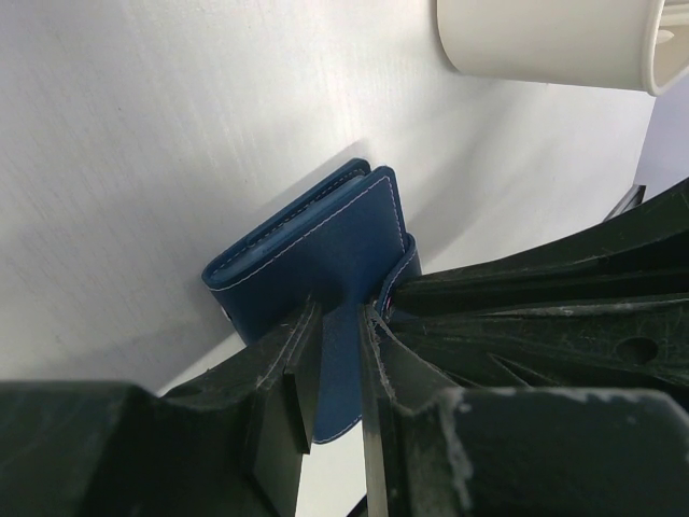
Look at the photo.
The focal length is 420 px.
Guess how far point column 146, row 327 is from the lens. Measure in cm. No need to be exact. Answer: 13
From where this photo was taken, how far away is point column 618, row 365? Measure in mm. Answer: 120
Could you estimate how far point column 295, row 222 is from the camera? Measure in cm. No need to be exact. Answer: 15
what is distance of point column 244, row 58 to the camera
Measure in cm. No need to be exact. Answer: 12
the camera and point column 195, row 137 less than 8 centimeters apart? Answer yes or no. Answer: No
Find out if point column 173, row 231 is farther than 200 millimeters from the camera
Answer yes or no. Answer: No
